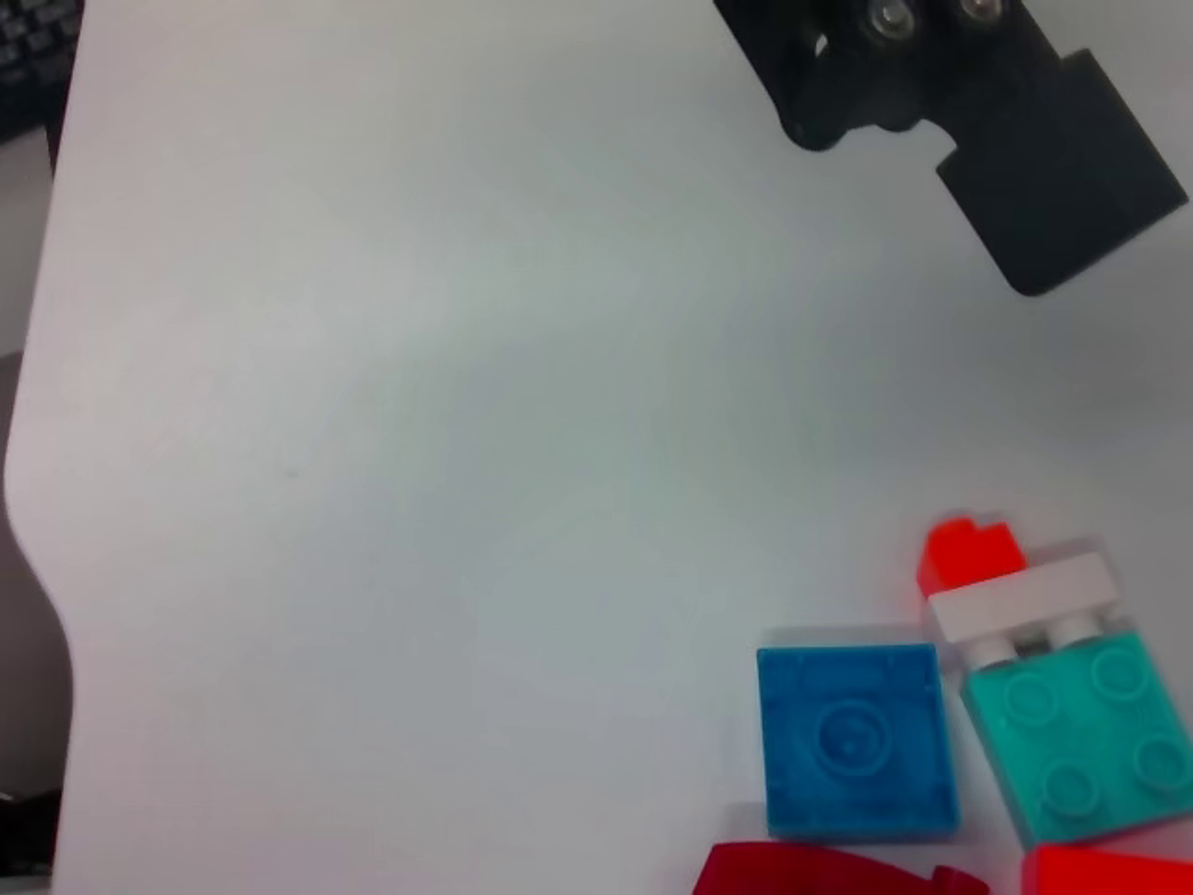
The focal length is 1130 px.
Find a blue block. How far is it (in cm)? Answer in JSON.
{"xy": [858, 737], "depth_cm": 19.7}
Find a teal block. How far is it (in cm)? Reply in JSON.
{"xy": [1082, 737], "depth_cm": 19.4}
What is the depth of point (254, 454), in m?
0.26
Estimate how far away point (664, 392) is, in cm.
25.0
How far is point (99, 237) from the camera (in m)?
0.29
